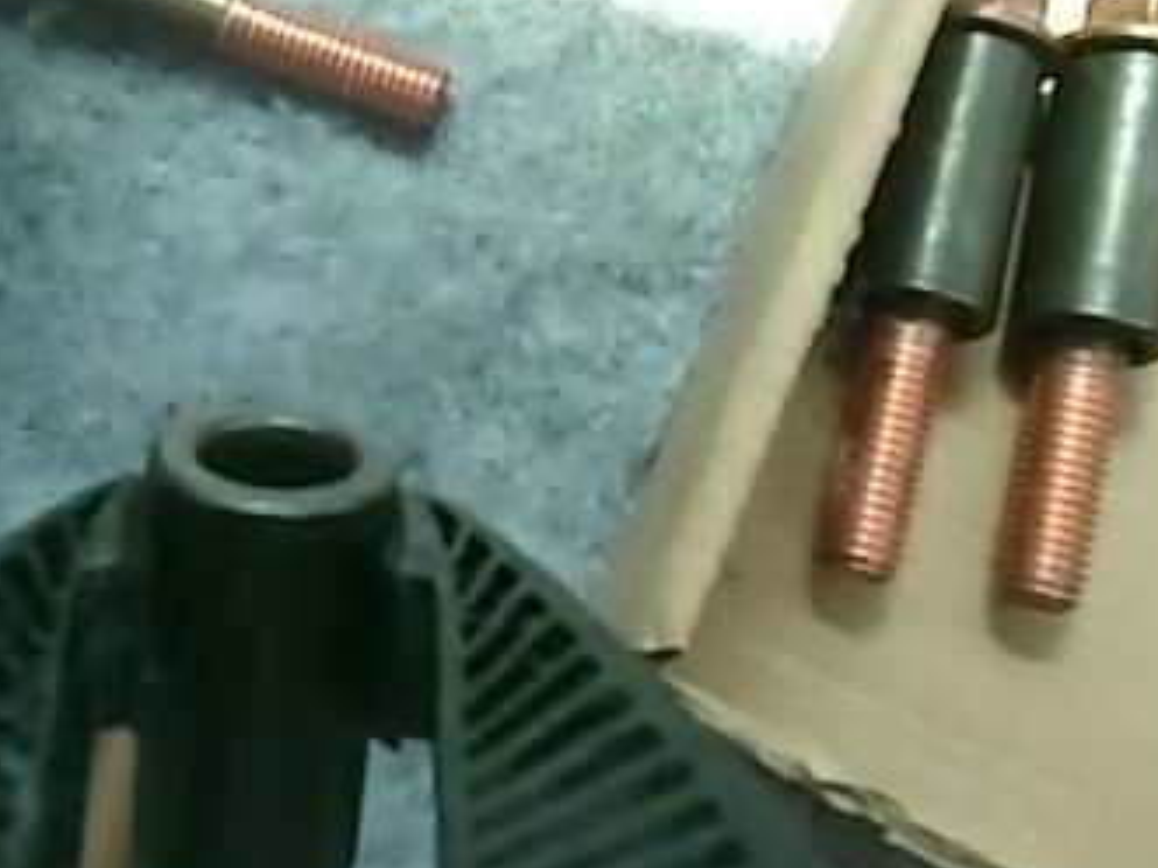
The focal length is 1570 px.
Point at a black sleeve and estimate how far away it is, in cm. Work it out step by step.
Location: (257, 673)
Edges: (145, 663), (411, 663)
Apparent size = 411 − 145 = 266 px
Actual size ≈ 1.9 cm
Distance = focal length × actual size ÷ apparent size = 1570 × 1.9 ÷ 266 = 11.2 cm
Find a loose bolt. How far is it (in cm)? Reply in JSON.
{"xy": [173, 1], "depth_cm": 20.0}
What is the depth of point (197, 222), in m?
0.20
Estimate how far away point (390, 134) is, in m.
0.20
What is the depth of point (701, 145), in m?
0.20
